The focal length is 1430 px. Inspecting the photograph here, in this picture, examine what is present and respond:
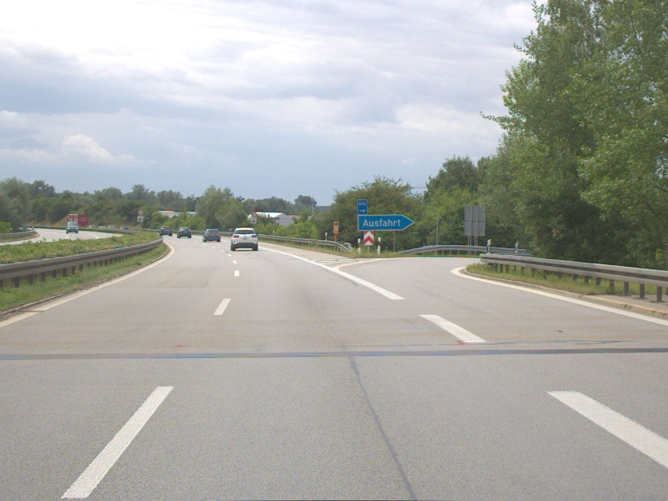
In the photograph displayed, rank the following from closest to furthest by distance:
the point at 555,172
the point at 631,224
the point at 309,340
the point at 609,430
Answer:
the point at 609,430
the point at 309,340
the point at 631,224
the point at 555,172

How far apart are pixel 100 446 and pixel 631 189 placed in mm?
29563

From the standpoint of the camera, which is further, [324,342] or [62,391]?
[324,342]

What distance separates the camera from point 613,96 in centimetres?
4918

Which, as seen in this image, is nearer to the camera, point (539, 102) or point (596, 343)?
point (596, 343)

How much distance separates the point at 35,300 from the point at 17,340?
29.7 ft

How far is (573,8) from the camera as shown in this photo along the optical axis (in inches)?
1949

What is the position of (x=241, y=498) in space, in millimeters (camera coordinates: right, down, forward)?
(-537, 1438, 8351)

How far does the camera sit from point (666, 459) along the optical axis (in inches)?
383

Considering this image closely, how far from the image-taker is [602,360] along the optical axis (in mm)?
17112

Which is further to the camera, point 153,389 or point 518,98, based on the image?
point 518,98

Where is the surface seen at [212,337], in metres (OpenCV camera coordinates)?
(-1.76, 1.26, 20.80)

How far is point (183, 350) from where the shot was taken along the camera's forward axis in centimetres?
1899

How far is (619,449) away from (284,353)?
865 centimetres

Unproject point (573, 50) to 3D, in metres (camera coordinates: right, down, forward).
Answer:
(8.56, -7.08, 51.05)

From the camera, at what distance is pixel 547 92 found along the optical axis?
49675mm

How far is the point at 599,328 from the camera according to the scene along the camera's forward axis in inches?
886

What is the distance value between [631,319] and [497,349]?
6.47m

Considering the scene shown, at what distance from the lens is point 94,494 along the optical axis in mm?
8517

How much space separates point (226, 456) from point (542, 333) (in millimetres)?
11843

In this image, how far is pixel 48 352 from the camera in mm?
18729

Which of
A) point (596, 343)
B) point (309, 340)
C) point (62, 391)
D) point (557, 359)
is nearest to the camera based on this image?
point (62, 391)

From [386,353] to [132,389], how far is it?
4691 millimetres
